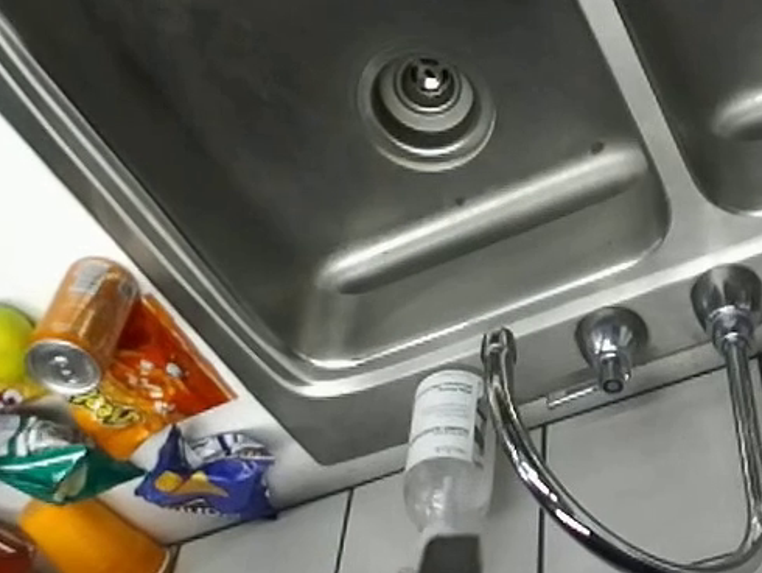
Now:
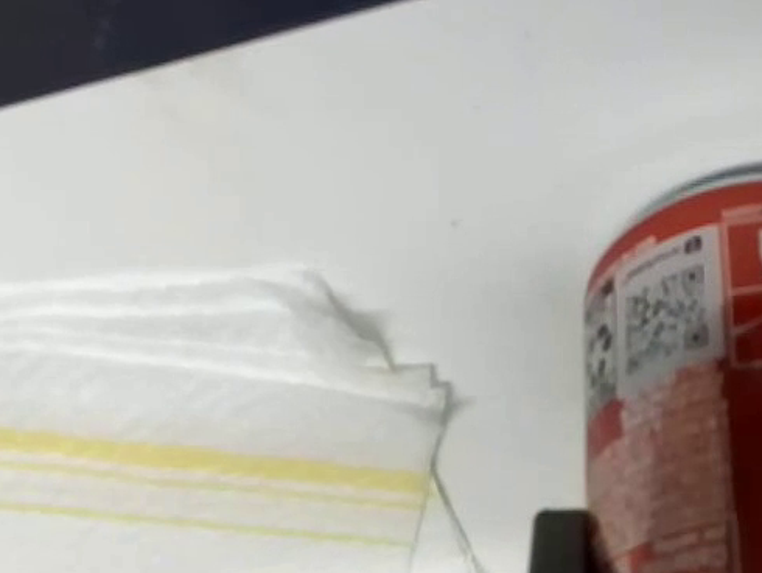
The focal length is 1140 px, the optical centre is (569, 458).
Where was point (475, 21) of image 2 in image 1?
out of view
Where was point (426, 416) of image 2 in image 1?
out of view
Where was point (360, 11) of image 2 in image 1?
out of view
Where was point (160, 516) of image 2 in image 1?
out of view
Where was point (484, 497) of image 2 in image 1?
out of view
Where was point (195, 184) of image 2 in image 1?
out of view
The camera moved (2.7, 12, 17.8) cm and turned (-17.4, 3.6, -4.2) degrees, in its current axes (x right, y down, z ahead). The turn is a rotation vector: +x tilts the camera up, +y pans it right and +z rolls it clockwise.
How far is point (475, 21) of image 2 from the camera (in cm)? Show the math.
Same point in image 1: out of view, so can't triangulate
Estimated depth ≈ 13.6 cm
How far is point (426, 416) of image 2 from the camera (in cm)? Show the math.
Same point in image 1: out of view, so can't triangulate
Estimated depth ≈ 21.2 cm
